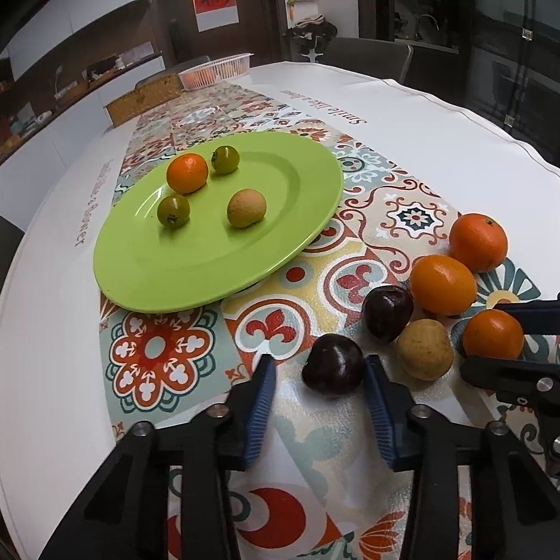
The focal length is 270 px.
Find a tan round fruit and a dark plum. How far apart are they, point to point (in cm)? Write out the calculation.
Tan round fruit: at (425, 349), depth ≈ 10.6 cm
Dark plum: at (332, 366), depth ≈ 11.0 cm
Offset across the image ≈ 4.0 cm
Depth offset = 11.0 - 10.6 = 0.4 cm
Straight-line distance = sqrt(offset across the image^2 + depth offset^2) = sqrt(4.0^2 + 0.4^2) = 4.0 cm
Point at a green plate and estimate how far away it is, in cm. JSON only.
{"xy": [158, 276], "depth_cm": 15.3}
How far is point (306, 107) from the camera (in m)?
0.341
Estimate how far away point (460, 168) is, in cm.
22.9
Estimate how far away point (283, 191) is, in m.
0.200
